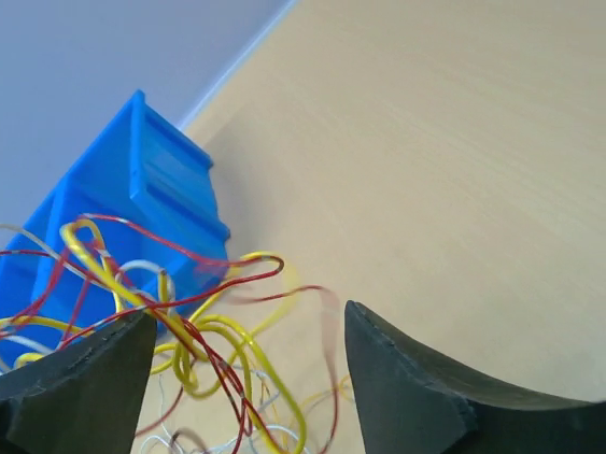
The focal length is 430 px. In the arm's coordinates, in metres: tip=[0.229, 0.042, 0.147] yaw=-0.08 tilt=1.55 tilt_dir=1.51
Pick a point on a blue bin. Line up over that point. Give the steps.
Blue bin: at (143, 174)
Spot straight below the gripper: (423, 408)
Error right in the picture ≈ -0.141 m
Error up in the picture ≈ 0.199 m
Picture right, in the arm's axes = (cos(yaw), sin(yaw)) = (cos(-0.08), sin(-0.08)) = (0.997, -0.080)
Picture up, in the arm's axes = (-sin(yaw), cos(yaw)) = (0.080, 0.997)
Move = error right × picture right + error up × picture up = -0.141 × (0.997, -0.080) + 0.199 × (0.080, 0.997) = (-0.125, 0.210) m
New position = tip + move = (0.229, 0.042) + (-0.125, 0.210) = (0.104, 0.252) m
Length of the move = √((-0.125)² + 0.210²) = 0.244 m
Lined up before moving (within 0.02 m)? 0.244 ≥ 0.02, so no
